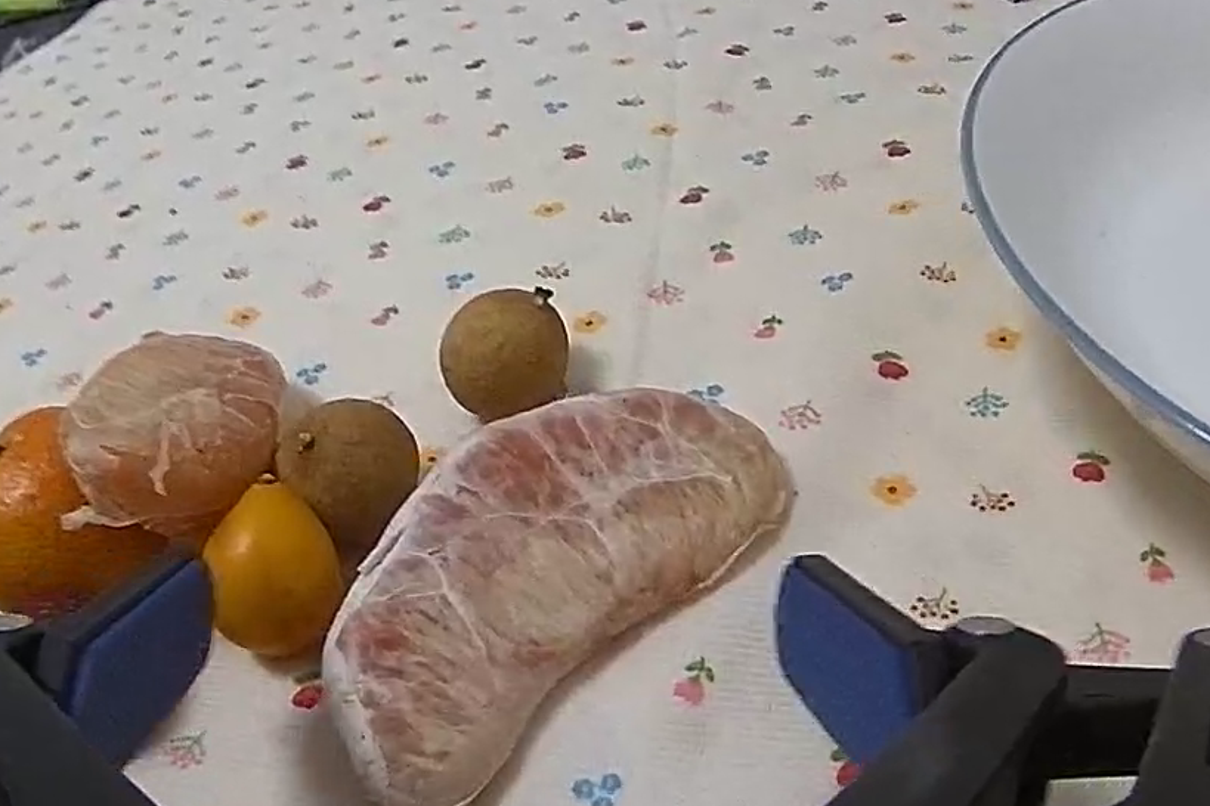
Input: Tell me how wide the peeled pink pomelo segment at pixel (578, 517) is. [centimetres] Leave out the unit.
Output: 3.8
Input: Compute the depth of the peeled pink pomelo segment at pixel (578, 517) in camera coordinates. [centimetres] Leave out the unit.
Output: 17.3
